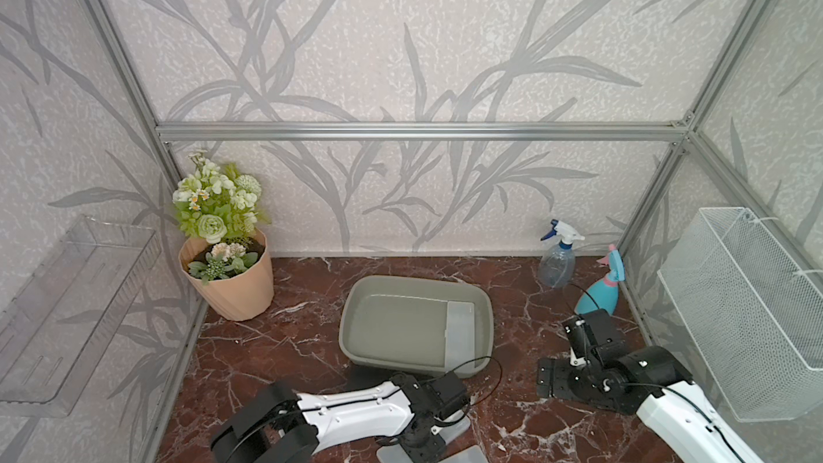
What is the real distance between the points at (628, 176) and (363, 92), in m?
0.692
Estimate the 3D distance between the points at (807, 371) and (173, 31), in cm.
118.5
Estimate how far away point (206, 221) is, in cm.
89.7
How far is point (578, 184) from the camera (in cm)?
111.0
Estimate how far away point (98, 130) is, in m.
0.812
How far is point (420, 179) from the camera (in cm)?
109.2
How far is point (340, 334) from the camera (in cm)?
99.2
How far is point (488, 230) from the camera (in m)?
1.219
